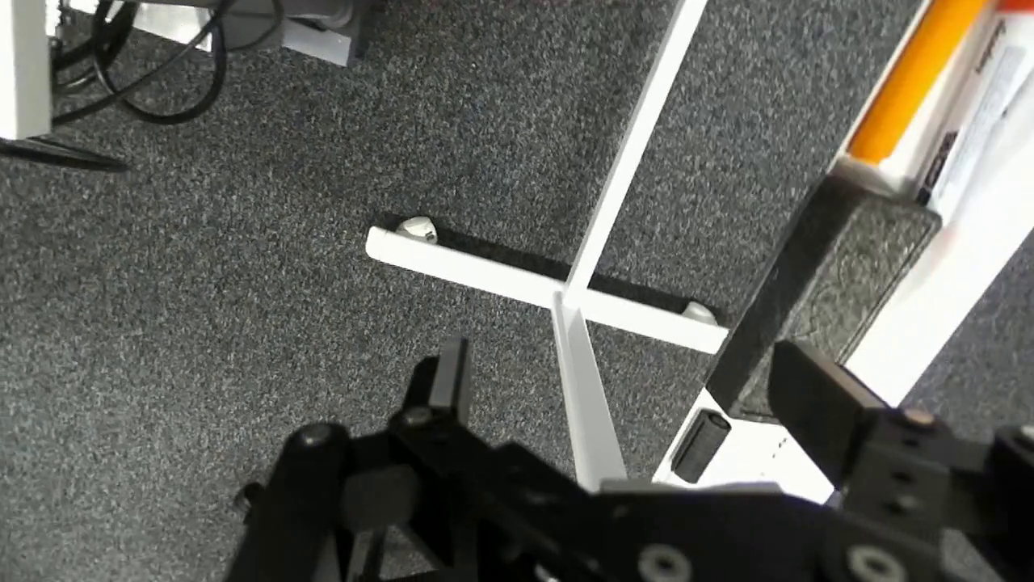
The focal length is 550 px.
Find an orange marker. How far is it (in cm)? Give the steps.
Position in the image: (892, 124)
Endpoints: (895, 63), (931, 86)
Size in pixels = √((931 - 895)² + (86 - 63)²) = 43 px
True size ≈ 1.8 cm
Depth = focal length × true size / size in pixels = 550 × 1.8 / 43 = 23.0 cm
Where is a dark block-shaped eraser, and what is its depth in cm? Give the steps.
Position in the image: (859, 235)
Endpoints: (730, 416), (884, 196)
Size in pixels = √((884 - 730)² + (416 - 196)²) = 269 px
True size ≈ 12.2 cm
Depth = focal length × true size / size in pixels = 550 × 12.2 / 269 = 24.9 cm
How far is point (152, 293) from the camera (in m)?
1.150
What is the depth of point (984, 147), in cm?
24.6
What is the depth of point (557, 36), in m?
0.950
